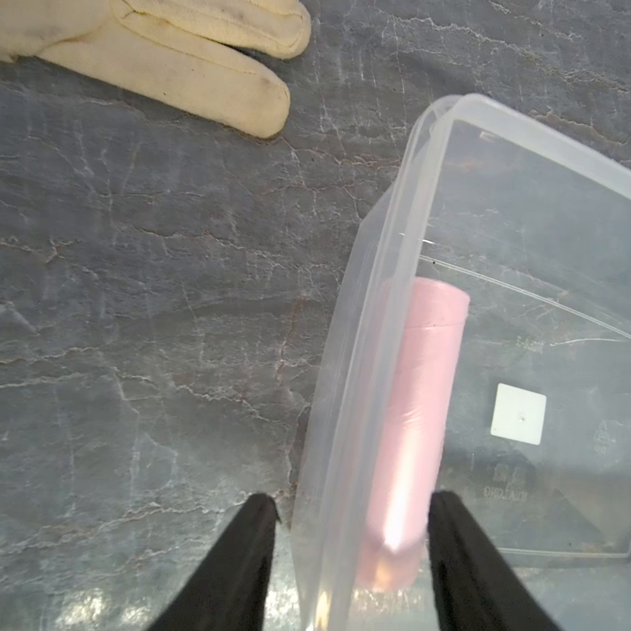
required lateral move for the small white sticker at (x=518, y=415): Right.
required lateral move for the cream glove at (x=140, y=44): Left.
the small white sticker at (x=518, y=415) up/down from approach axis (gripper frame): 7.1 cm down.
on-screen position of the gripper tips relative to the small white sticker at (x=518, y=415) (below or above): Below.
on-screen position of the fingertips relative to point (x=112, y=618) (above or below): Above.
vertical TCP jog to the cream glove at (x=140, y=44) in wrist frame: 11.7 cm up.
